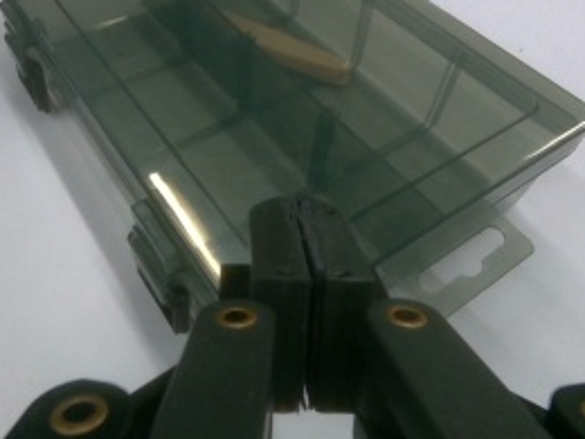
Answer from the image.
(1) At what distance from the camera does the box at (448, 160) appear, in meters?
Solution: 0.199
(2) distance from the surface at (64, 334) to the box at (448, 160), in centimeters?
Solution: 15.4
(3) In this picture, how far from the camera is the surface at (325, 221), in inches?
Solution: 3.7
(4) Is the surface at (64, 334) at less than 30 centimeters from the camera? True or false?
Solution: true
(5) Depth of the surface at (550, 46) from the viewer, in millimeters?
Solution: 261
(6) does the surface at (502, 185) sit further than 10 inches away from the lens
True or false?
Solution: false
